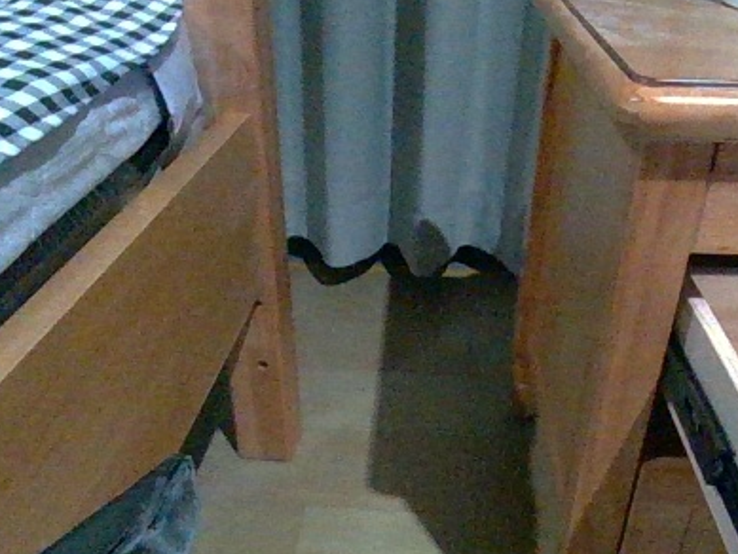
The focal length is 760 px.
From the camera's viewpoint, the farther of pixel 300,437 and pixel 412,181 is pixel 412,181.
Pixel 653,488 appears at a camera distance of 47.8 centimeters.
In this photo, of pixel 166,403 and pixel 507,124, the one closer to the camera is pixel 166,403.
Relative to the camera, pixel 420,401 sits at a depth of 92.6 centimeters.
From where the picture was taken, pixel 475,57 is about 101.4 centimeters away.
